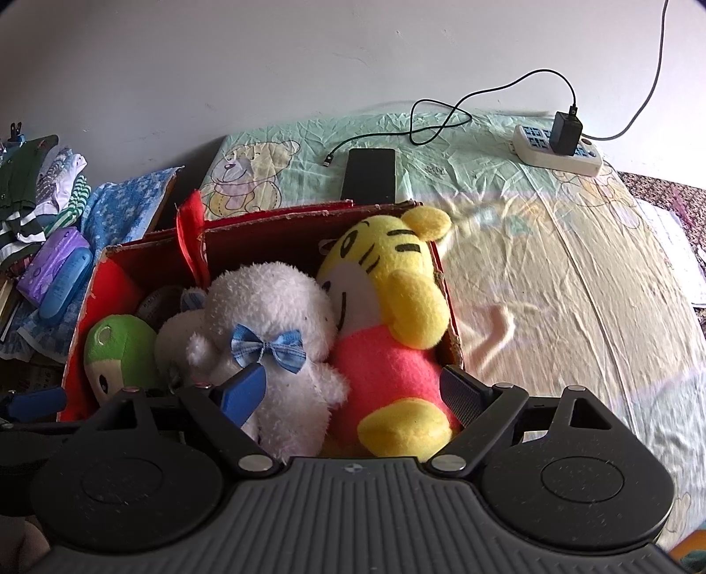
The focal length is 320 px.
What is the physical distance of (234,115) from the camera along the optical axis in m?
0.566

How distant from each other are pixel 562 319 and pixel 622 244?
0.202 meters

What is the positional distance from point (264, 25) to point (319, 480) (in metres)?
0.628

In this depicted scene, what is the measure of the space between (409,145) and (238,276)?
17.08 inches

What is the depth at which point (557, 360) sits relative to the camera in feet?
0.958

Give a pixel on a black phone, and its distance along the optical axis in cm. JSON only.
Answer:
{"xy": [371, 175], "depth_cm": 45.4}

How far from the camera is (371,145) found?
0.517m

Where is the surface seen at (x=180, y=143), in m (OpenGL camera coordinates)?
(-0.385, 0.312, -0.599)

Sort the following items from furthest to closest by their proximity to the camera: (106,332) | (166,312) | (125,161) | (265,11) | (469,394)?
(125,161), (265,11), (166,312), (106,332), (469,394)

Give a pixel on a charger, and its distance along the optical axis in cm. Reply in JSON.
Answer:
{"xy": [558, 146], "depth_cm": 42.5}

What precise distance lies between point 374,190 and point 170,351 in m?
0.330

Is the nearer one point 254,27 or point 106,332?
point 106,332

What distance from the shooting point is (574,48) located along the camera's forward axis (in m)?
0.418

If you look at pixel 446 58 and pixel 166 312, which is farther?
pixel 446 58

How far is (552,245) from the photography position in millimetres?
378

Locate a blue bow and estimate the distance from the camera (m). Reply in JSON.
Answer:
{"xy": [287, 351], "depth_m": 0.168}

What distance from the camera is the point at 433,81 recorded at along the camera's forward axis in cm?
53.0

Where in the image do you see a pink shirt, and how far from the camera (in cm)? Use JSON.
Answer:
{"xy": [377, 375], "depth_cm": 17.6}

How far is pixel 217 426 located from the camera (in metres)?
0.068

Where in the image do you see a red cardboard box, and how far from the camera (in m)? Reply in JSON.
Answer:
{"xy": [274, 221], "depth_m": 0.247}

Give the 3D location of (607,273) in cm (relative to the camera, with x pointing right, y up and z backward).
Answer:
(33.8, 1.6, -34.5)

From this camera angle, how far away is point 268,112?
0.570 metres

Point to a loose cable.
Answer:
[441,119]
